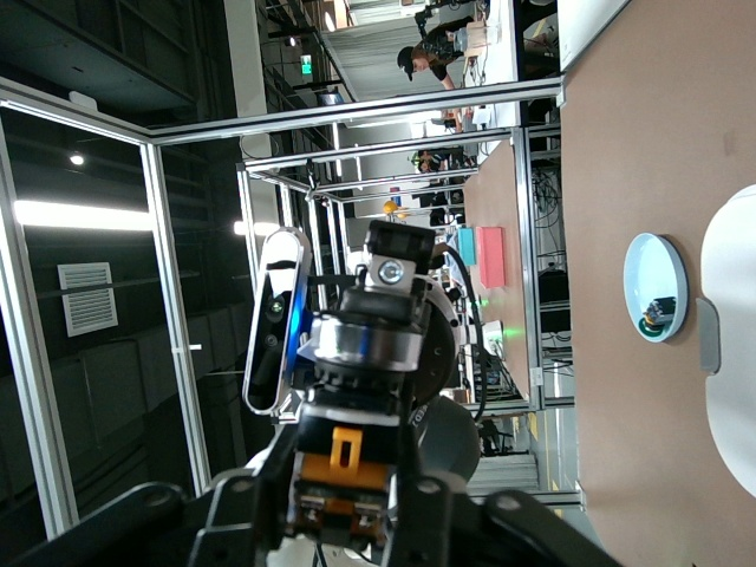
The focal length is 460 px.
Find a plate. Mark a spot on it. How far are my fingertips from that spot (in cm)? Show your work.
Where the fingertips would meet: at (351, 451), depth: about 16.4 cm
Plate: at (655, 268), depth: about 74.0 cm
Forward = object depth - fingertip depth = 74.0 - 16.4 = 57.6 cm
Right of the fingertips: about 45.8 cm
Down from the fingertips: about -8.7 cm
Distance = sqrt(forward^2 + right^2 + down^2) = sqrt(57.6^2 + 45.8^2 + (-8.7)^2) = 74.1 cm
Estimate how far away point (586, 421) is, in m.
1.20
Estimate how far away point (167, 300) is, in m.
1.35
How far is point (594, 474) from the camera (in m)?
1.17
